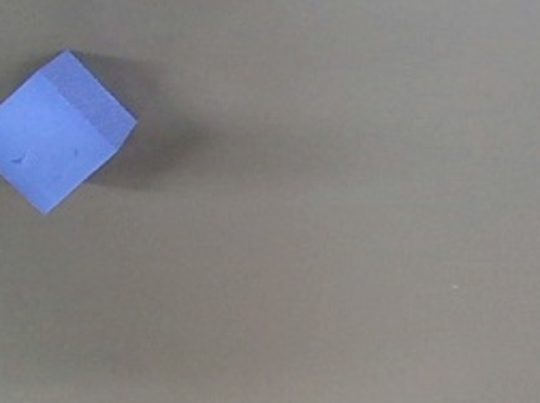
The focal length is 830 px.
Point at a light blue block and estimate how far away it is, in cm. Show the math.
Location: (58, 129)
Opposite edges: (5, 177), (103, 88)
Apparent size = √((103 − 5)² + (177 − 88)²) = 132 px
Physical size ≈ 7.5 cm
Depth = focal length × physical size / apparent size = 830 × 7.5 / 132 = 47.2 cm
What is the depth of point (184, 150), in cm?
52.3
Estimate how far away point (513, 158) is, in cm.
53.9
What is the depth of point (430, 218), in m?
0.550
